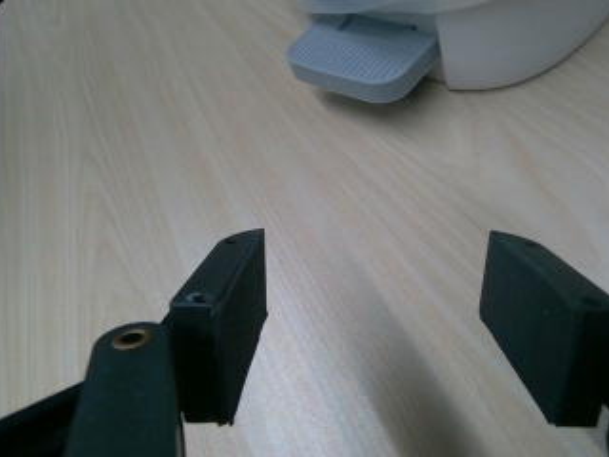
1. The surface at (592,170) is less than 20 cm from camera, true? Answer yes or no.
Yes.
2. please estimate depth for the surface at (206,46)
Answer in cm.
I'd estimate 28.9 cm.
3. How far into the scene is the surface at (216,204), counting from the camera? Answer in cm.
Somewhere near 20.6 cm.
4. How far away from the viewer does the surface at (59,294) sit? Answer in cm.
Around 21.1 cm.
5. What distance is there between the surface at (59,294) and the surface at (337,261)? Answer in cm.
Roughly 14.2 cm in a straight line.
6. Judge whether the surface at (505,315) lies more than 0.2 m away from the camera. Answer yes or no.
No.
